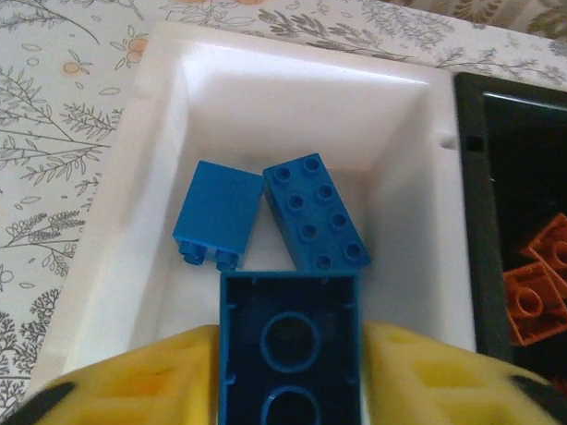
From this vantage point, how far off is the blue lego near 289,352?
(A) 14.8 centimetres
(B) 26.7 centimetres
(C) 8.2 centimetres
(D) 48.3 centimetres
C
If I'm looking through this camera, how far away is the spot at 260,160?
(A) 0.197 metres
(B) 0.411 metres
A
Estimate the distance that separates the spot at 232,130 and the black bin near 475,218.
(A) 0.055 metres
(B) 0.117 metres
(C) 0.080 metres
B
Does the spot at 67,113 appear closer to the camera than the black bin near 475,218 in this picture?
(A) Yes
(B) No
B
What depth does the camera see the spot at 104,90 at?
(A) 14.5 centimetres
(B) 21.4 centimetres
B
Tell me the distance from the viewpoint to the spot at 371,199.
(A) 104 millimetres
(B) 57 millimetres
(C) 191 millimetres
C
